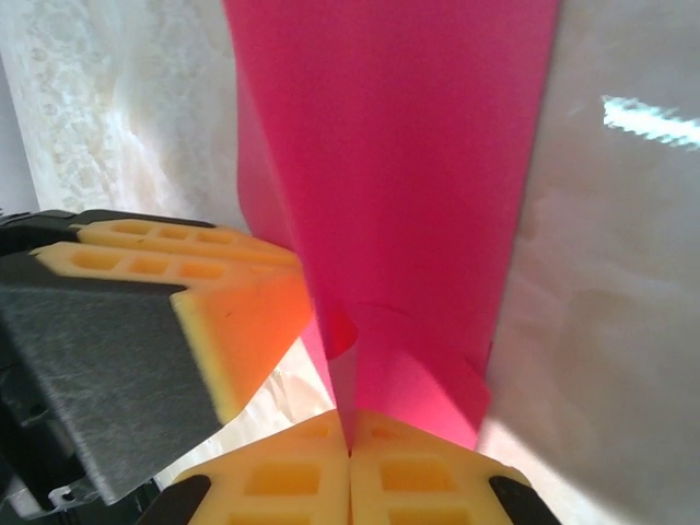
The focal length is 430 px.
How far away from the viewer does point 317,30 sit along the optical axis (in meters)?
0.09

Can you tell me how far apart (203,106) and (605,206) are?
0.13 metres

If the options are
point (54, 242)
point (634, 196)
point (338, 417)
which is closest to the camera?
point (634, 196)

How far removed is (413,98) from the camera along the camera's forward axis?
7.8 centimetres

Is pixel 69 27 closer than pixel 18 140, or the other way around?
pixel 69 27

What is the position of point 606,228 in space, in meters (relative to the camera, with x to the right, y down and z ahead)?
(0.039, -0.006, 0.065)

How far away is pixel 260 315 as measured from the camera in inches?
3.82

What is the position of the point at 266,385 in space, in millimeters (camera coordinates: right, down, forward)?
(-33, 46, 169)

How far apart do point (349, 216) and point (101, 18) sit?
0.600ft

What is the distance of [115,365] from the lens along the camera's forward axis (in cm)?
7.9

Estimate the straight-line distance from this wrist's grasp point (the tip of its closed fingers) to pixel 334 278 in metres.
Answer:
0.04

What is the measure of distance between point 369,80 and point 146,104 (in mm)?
141

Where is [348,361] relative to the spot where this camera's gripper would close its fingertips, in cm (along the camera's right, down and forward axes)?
(-0.1, -1.4, 0.6)

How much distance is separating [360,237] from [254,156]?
0.168ft

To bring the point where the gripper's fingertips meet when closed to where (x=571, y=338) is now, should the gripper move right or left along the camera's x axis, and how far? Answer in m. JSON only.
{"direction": "right", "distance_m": 0.037}

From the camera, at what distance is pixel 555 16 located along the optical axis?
0.06 meters

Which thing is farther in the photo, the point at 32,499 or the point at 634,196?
the point at 32,499

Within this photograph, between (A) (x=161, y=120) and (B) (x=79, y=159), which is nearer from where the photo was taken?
(A) (x=161, y=120)

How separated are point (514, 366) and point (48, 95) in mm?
375

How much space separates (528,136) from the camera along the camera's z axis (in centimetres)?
6.8

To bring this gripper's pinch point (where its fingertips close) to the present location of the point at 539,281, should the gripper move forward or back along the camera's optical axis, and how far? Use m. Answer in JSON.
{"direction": "back", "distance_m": 0.019}

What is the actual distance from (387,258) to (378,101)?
3.2 centimetres

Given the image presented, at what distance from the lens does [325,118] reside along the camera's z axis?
9.3 centimetres

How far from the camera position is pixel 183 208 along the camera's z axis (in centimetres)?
18.3

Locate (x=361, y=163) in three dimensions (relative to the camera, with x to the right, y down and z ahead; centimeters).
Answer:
(0.2, -2.2, 9.0)

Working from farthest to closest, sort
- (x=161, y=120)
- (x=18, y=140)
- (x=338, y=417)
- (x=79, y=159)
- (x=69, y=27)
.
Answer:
(x=18, y=140)
(x=79, y=159)
(x=69, y=27)
(x=161, y=120)
(x=338, y=417)

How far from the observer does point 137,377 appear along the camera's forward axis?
8.1 cm
